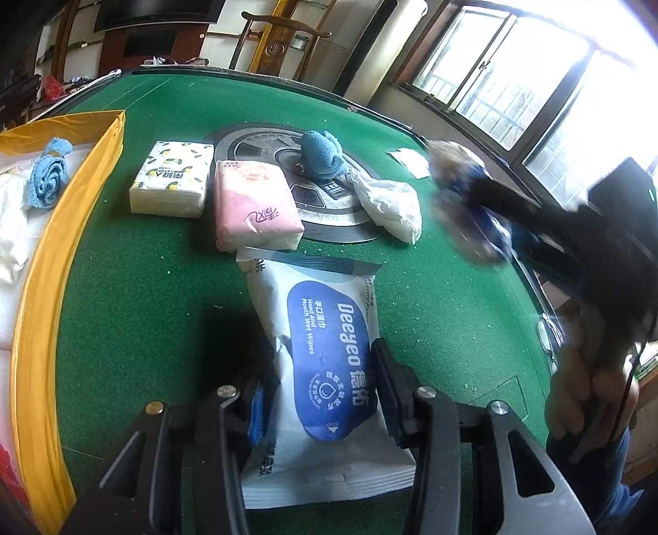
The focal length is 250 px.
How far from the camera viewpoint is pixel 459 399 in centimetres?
15.4

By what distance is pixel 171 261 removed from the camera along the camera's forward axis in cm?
13.0

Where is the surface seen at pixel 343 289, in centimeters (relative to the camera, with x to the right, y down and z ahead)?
(0.9, 0.5, 12.1)

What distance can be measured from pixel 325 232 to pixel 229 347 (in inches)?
4.69

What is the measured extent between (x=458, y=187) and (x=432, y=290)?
0.366ft

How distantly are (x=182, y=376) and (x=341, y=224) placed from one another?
6.64 inches

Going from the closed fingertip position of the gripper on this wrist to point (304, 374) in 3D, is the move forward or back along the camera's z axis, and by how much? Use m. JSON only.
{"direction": "back", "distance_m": 0.038}

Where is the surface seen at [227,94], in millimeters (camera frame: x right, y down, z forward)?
(-171, -320, 333)

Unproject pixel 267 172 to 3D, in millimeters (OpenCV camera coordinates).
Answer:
(-44, -81, 178)

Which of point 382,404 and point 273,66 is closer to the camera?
point 382,404

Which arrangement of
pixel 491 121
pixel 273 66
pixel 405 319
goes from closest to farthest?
pixel 405 319, pixel 273 66, pixel 491 121

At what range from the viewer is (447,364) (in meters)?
0.170

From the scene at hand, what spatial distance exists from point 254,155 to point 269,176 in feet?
0.261

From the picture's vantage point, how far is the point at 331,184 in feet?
0.826

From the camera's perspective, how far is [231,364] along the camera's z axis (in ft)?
0.372

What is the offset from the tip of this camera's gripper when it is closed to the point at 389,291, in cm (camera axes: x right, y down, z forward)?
(4.9, -2.5, 6.0)

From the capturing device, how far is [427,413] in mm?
65

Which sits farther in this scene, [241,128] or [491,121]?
[491,121]

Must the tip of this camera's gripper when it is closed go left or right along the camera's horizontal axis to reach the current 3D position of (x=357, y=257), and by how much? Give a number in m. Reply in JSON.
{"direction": "right", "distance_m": 0.025}

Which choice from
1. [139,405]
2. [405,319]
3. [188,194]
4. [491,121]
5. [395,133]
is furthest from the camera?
[491,121]

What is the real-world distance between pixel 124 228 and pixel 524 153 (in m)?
1.499

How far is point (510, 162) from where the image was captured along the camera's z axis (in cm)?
95.4

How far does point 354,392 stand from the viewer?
3.73 inches

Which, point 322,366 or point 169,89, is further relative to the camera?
point 169,89

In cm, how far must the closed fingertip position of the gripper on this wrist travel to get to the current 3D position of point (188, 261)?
9.3

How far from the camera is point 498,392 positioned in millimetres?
175

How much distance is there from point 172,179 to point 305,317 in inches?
5.17
